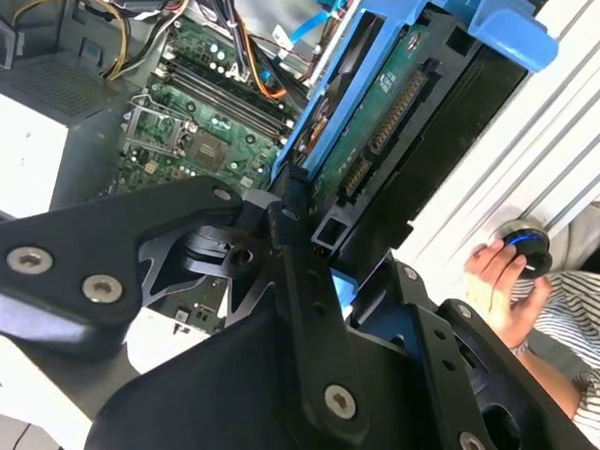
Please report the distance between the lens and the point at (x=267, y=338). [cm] Around 8.0 centimetres.
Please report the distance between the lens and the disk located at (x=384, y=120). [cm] Around 11.6 centimetres.
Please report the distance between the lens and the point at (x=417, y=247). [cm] Around 54.4 centimetres.
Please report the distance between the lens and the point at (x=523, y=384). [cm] Around 9.7 centimetres.
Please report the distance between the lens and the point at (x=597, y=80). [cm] Around 42.1 centimetres.
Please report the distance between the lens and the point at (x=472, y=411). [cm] Around 7.7 centimetres.
